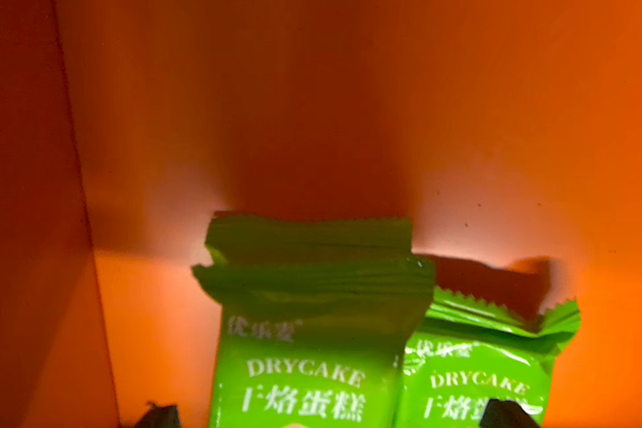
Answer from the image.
Prompt: Which half of the photo would a careless crop have to discard to lose the part of the shallow orange plastic tray @ (589, 22), left or right?
Response: right

Prompt: If you push the shallow orange plastic tray @ (589, 22) toward the centre of the photo, on which side of it are you, right or left?
Response: right

